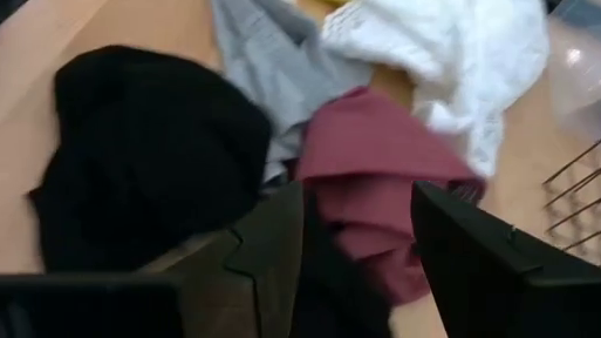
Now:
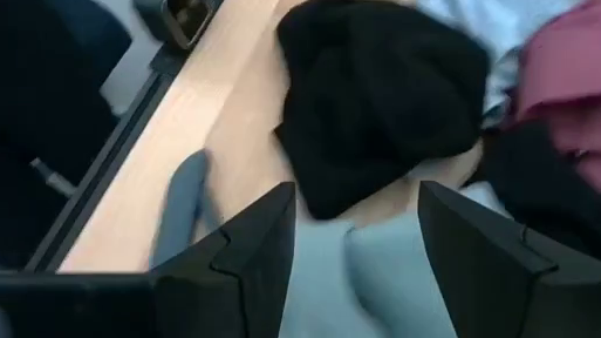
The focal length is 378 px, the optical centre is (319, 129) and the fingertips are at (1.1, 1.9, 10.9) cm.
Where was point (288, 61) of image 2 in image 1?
[60, 116]
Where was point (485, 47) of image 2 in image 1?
[272, 120]
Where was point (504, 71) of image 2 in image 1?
[286, 143]
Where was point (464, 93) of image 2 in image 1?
[242, 164]
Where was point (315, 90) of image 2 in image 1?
[83, 152]
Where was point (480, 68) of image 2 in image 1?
[263, 140]
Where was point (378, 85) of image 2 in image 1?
[148, 154]
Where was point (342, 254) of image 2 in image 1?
out of view
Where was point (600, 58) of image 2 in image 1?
[361, 140]
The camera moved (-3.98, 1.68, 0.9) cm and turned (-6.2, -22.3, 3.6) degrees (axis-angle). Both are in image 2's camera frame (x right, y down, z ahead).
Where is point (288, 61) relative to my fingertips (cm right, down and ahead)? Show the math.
Match in image 1: (60, 116)
Lens distortion: small
Corrected for the turn = (60, 116) rotated by (6.2, 22.3, -3.6) degrees = (235, 89)
Disparity in x = 235 - 288 = -53 px
Pixels from centre = 235 - 319 = -84 px
Depth = (focal length * move right - pixels from centre * move ahead) / disparity = (378 * (-3.98) - (-84) * 0.9) / (-53) = (-1504.44 - (-75.6)) / (-53) = -1428.84 / (-53) = 27.0 cm
Right of the camera = (x - centre x) * depth / focal length = (288 - 319) * 27.0 / 378 = -2.2 cm
Down from the camera = (y - centre y) * depth / focal length = (61 - 129) * 27.0 / 378 = -4.9 cm
From the fingertips = (right, down, depth) - fingertips = (-2.2, -4.9, 27.0) - (1.1, 1.9, 10.9) = (-3.3, -6.8, 16.1) cm
Between the fingers? no
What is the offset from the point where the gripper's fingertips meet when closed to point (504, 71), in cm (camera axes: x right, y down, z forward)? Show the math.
Match in image 1: (286, 143)
Lens distortion: small
Corrected for the turn = (286, 143) rotated by (6.2, 22.3, -3.6) degrees = (437, 99)
Disparity in x = 437 - 504 = -67 px
Pixels from centre = 437 - 319 = 118 px
Depth = (focal length * move right - pixels from centre * move ahead) / disparity = (378 * (-3.98) - 118 * 0.9) / (-67) = (-1504.44 - 106.2) / (-67) = -1610.64 / (-67) = 24.0 cm
Right of the camera = (x - centre x) * depth / focal length = (504 - 319) * 24.0 / 378 = 11.7 cm
Down from the camera = (y - centre y) * depth / focal length = (71 - 129) * 24.0 / 378 = -3.7 cm
From the fingertips = (right, down, depth) - fingertips = (11.7, -3.7, 24.0) - (1.1, 1.9, 10.9) = (10.6, -5.6, 13.1) cm
Between the fingers? no
